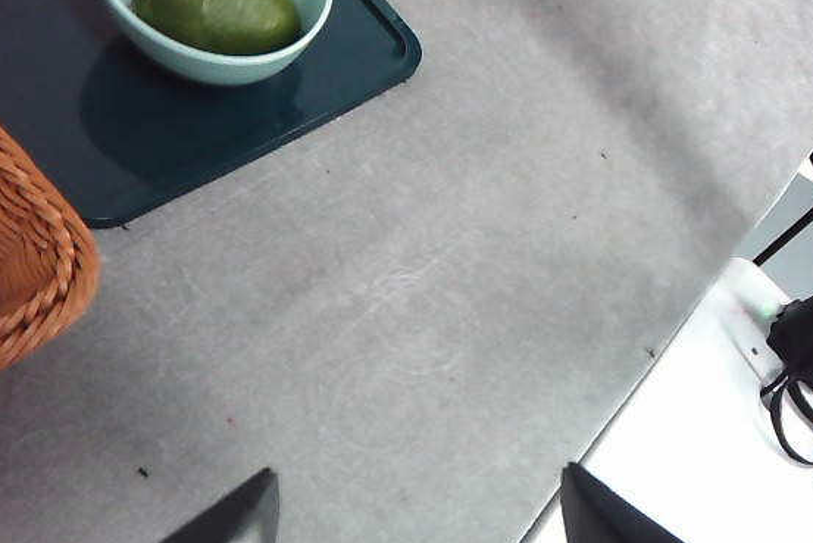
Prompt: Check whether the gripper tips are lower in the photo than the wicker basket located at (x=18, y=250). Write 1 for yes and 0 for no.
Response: 1.

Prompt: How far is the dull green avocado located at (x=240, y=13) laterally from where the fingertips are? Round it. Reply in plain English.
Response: Compared with the fingertips, the dull green avocado located at (x=240, y=13) sits off to the side by 0.10 m left.

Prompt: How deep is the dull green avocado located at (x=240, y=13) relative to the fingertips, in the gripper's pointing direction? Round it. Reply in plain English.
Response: The forward distance from the fingertips along the approach axis to the dull green avocado located at (x=240, y=13) is 0.28 m.

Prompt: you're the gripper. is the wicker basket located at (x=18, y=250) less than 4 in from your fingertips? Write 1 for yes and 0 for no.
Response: 0

